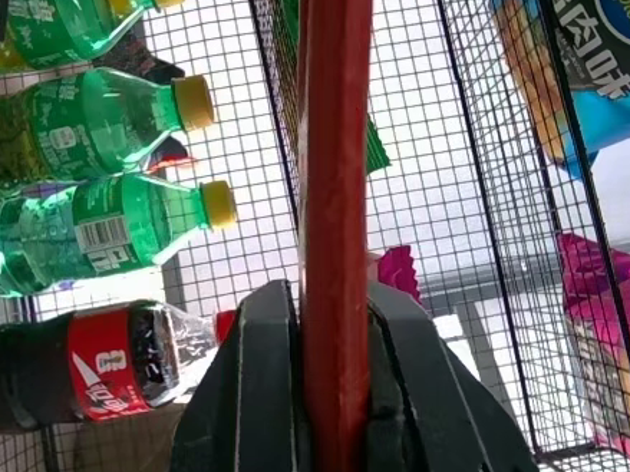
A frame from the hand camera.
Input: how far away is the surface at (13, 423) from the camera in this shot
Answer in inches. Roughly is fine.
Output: 11 inches.
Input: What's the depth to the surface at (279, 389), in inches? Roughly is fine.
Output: 3 inches.
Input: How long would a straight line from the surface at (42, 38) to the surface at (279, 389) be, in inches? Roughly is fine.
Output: 11 inches.
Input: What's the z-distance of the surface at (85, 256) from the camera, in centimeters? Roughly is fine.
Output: 31 centimeters.
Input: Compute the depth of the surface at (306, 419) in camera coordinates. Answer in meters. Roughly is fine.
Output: 0.07 meters.
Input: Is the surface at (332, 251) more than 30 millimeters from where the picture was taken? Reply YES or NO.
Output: YES.
